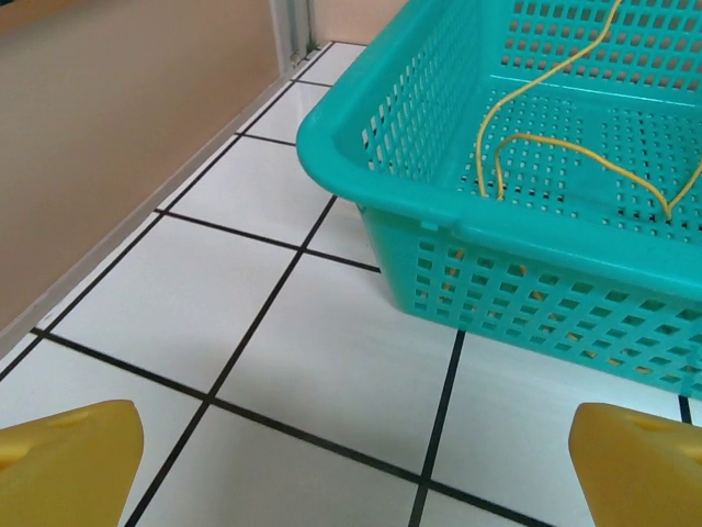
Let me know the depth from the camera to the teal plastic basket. 112 mm.
